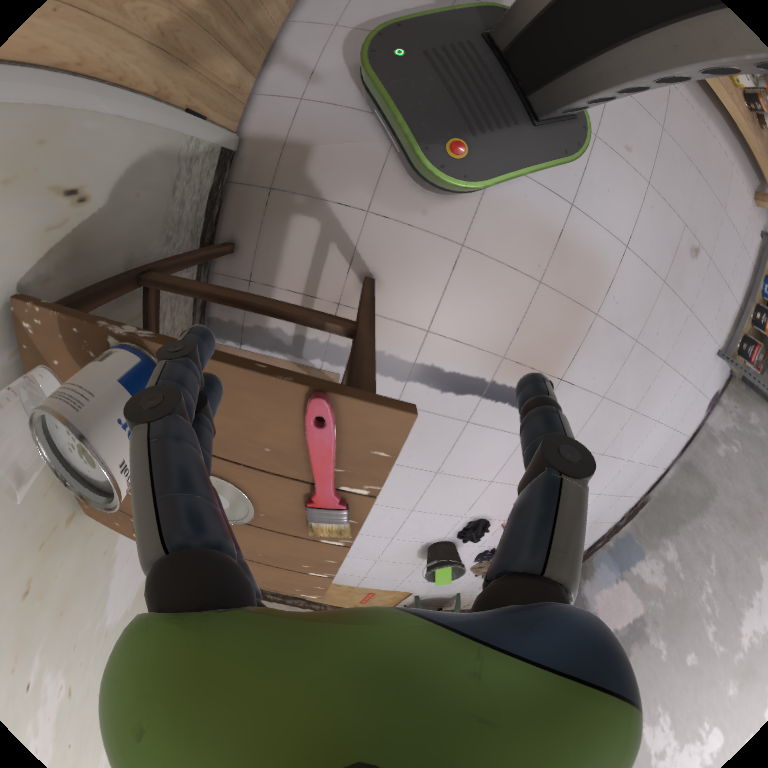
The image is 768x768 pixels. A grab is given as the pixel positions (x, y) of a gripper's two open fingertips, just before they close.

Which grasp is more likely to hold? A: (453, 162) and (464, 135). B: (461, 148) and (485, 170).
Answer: A

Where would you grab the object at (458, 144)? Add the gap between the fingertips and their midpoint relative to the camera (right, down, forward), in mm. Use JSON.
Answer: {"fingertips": [[448, 138], [466, 157]], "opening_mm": 57, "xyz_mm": [153, -490, 496]}

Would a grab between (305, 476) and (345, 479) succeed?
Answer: Yes

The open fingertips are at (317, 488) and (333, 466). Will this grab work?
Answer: No

